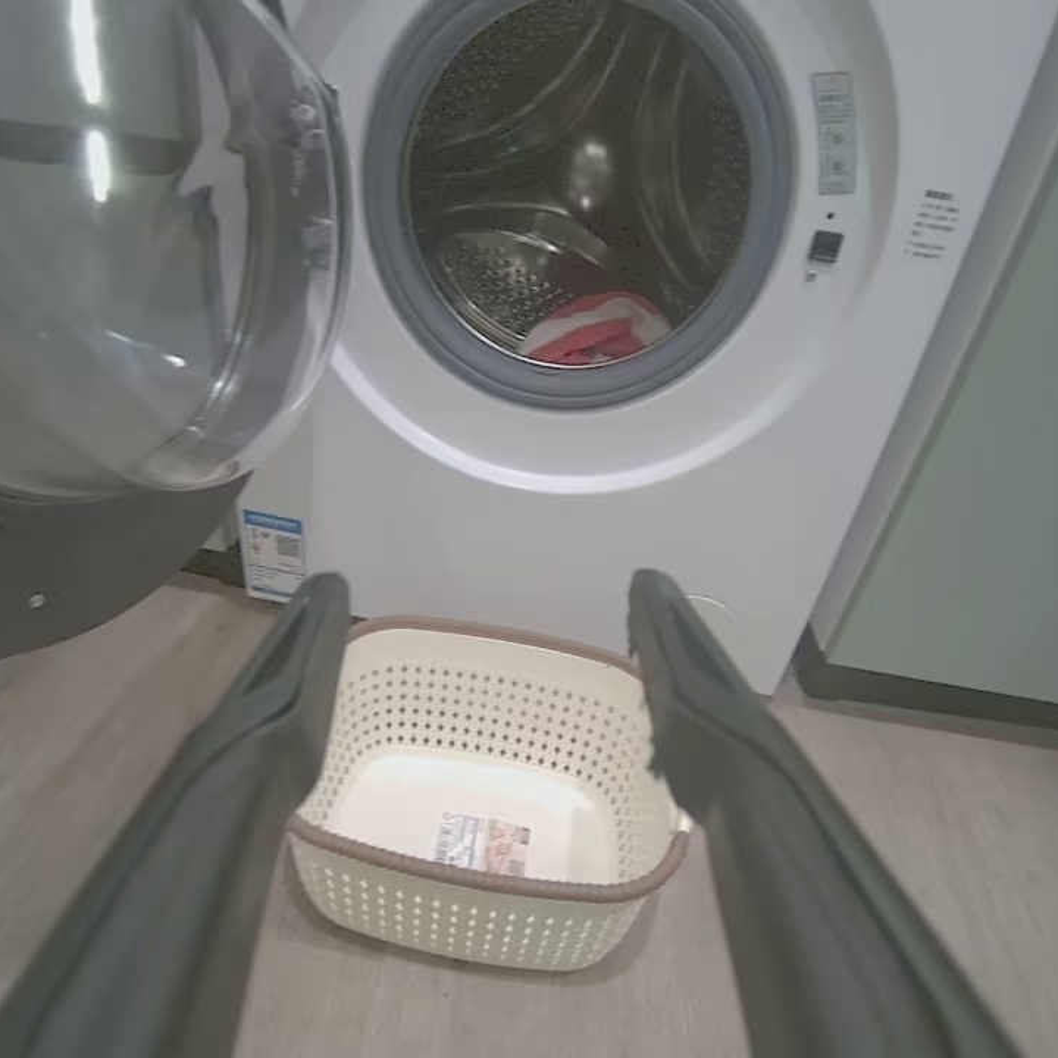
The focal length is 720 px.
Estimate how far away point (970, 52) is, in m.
0.461
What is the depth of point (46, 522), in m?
0.378
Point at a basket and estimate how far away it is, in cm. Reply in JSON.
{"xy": [490, 729], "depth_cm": 68.1}
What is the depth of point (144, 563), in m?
0.469
